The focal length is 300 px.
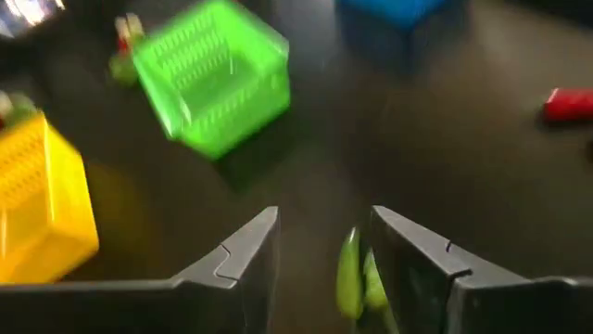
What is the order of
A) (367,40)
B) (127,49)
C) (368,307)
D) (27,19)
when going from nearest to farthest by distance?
1. (368,307)
2. (367,40)
3. (127,49)
4. (27,19)

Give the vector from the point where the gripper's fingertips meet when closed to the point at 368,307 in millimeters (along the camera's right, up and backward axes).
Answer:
(29, -66, -73)

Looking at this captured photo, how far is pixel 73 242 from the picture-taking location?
9.45 inches

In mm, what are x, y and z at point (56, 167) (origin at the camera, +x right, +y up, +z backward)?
(-219, 0, -265)

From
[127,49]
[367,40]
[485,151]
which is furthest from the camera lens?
[127,49]

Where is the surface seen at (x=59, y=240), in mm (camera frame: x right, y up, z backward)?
(-187, -56, -230)

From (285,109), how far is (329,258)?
0.144 meters

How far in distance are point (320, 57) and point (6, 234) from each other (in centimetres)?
35.2

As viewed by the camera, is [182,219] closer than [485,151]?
No

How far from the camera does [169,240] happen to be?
0.245 m

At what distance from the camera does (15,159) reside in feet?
0.924

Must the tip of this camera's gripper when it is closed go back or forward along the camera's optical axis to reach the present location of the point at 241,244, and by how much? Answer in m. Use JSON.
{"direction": "back", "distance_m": 0.035}

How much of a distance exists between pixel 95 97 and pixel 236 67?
0.200m

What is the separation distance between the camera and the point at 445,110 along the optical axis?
23.8 cm

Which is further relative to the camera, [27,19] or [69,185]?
[27,19]

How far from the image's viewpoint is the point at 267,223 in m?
0.088

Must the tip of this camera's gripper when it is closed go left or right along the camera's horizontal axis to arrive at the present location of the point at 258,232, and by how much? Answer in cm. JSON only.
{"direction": "left", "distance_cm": 2.3}

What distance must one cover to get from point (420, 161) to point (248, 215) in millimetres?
136

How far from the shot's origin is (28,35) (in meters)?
0.522

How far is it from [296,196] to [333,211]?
0.032m

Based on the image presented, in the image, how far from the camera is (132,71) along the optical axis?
0.381 metres

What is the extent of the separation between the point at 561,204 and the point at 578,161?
1.33 inches

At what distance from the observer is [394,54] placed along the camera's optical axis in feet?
0.929

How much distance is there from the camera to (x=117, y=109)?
356 millimetres

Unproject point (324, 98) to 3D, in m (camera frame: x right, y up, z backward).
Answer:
(0.020, 0.063, -0.278)

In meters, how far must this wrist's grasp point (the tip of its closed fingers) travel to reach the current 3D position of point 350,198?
0.116

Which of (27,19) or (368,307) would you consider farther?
(27,19)
